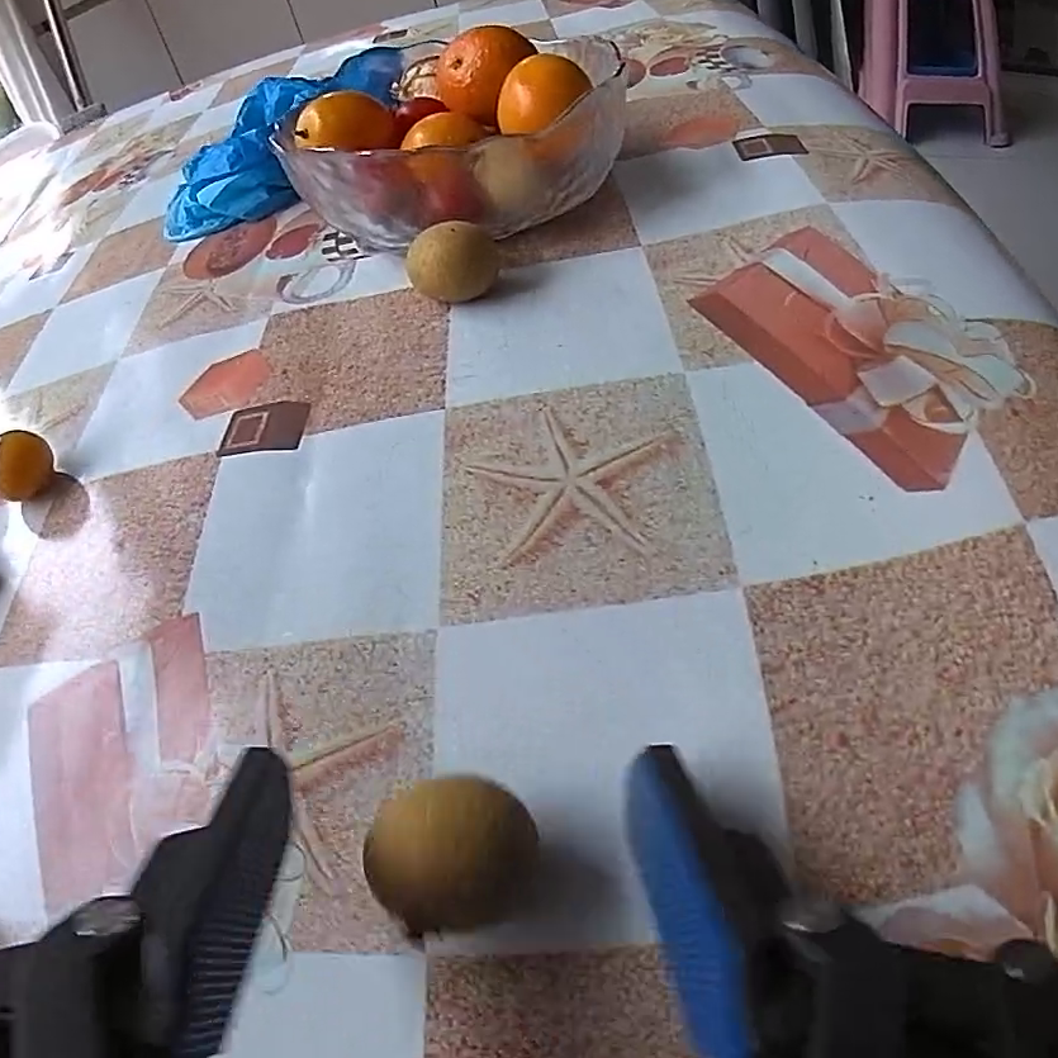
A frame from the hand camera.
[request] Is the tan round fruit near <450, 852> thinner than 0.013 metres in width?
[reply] nope
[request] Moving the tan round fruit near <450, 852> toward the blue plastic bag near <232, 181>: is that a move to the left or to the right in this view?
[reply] left
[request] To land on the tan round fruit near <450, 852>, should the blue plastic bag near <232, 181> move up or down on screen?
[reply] down
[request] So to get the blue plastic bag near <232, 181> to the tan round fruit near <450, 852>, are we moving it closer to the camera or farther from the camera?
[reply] closer
